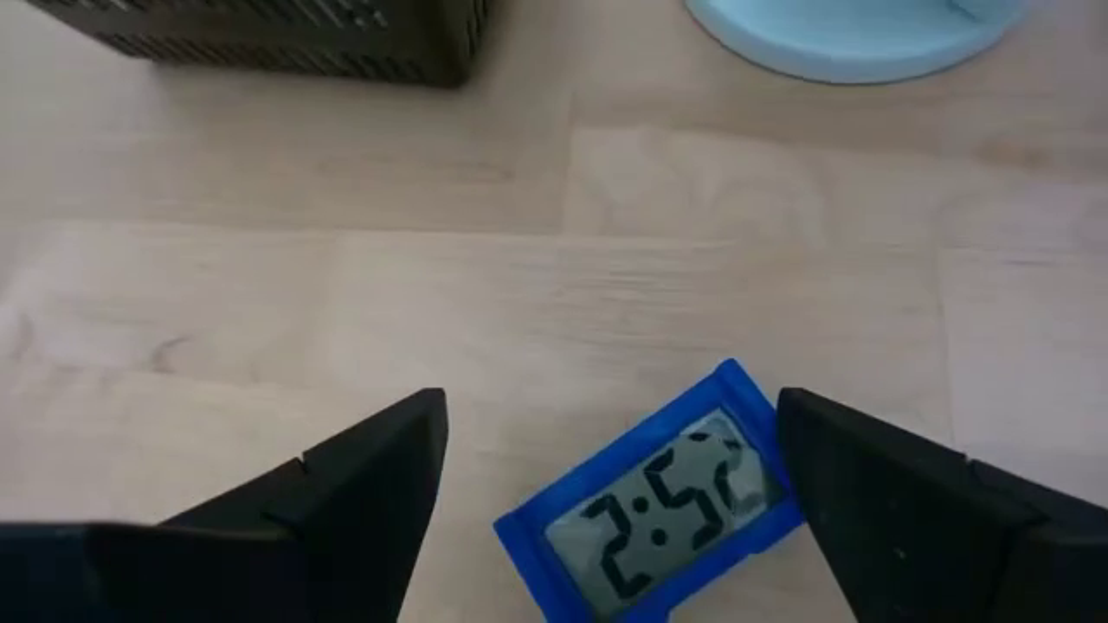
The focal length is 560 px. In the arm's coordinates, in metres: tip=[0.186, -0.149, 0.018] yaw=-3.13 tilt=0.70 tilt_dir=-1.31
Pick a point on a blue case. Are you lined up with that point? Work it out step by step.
Blue case: pixel (724, 391)
Going straight down, the gripper lands at: (622, 427)
Error right in the picture ≈ 0.022 m
Error up in the picture ≈ 0.005 m
Picture right, in the arm's axes = (cos(yaw), sin(yaw)) = (cos(-3.13), sin(-3.13)) = (-1.000, -0.012)
Picture up, in the arm's axes = (-sin(yaw), cos(yaw)) = (0.012, -1.000)
Move = error right × picture right + error up × picture up = 0.022 × (-1.000, -0.012) + 0.005 × (0.012, -1.000) = (-0.022, -0.005) m
Goal = tip + move = (0.186, -0.149) + (-0.022, -0.005) = (0.164, -0.154) m
Length of the move = √((-0.022)² + (-0.005)²) = 0.023 m
Lined up (within 0.02 m)? 0.023 ≥ 0.02, so no
